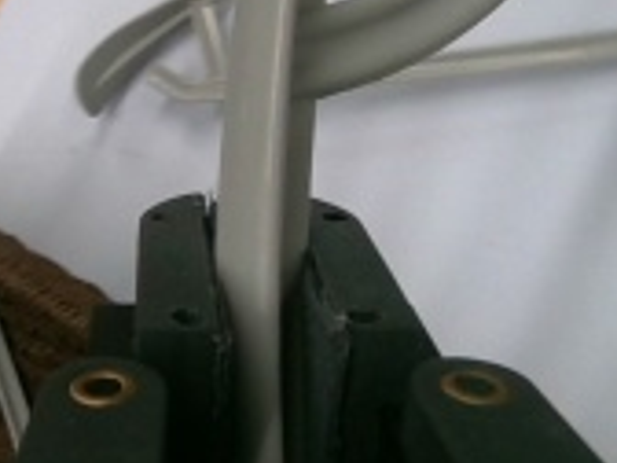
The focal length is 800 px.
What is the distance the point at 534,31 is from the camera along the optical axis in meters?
0.325

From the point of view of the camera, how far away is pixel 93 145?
0.371 m

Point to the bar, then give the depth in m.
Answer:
[262,233], 0.089 m

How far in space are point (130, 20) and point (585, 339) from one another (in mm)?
248

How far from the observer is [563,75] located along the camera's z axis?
317mm

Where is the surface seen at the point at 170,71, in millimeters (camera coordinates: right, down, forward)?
(-61, -70, 346)

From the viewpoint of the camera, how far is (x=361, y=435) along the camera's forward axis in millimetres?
82

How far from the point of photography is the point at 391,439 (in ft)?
0.267

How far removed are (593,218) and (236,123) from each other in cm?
23.4

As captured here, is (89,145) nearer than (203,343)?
No

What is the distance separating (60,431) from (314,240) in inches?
1.64

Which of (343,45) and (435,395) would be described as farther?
(343,45)

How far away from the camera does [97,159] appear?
36.8 cm

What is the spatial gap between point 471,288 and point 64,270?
0.573 feet

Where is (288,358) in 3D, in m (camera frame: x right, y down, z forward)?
(-0.003, 0.014, 0.091)

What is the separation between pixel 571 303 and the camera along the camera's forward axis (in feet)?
0.962

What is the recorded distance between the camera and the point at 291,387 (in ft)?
0.296

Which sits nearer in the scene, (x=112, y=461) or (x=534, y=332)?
(x=112, y=461)
